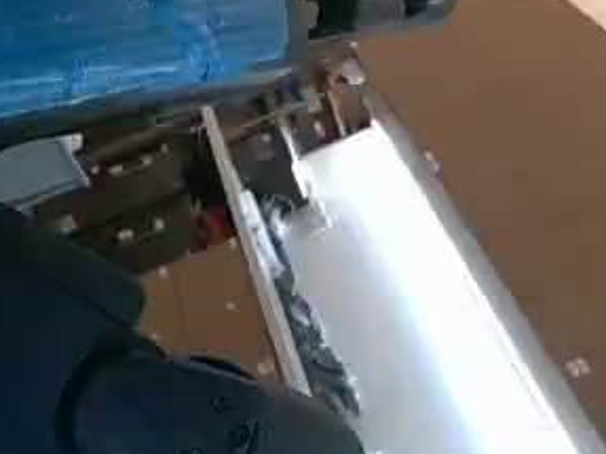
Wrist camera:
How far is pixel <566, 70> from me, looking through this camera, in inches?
Maybe 123.1 in.
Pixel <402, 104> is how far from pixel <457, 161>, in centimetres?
It comes to 43.6 cm.
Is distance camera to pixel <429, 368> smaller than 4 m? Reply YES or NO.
YES.
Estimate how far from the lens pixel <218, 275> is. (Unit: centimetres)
Looks like 300.0 cm.
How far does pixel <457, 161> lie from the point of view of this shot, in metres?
Depth: 2.973 m.
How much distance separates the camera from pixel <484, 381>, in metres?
Estimated at 2.729 m.
